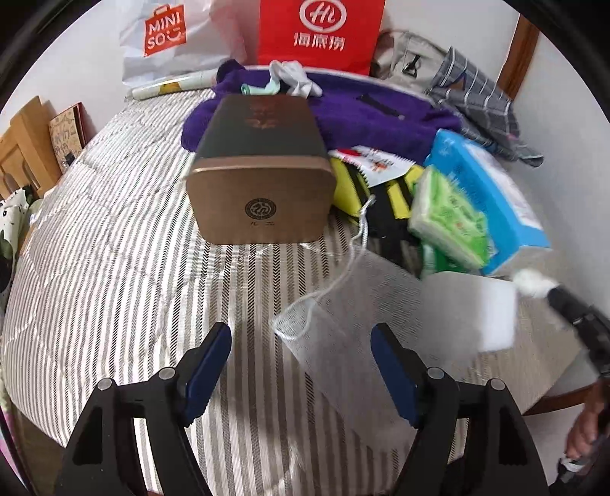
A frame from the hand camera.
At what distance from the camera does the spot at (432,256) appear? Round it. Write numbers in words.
fifteen centimetres
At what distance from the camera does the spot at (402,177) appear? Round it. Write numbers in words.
eighteen centimetres
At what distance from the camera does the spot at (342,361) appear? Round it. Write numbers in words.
thirteen centimetres
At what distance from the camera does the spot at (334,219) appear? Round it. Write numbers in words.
eighteen centimetres
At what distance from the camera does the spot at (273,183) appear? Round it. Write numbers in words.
twelve centimetres
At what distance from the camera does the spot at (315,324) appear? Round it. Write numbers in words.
fourteen centimetres
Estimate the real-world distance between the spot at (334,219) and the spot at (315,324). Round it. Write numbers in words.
eight centimetres
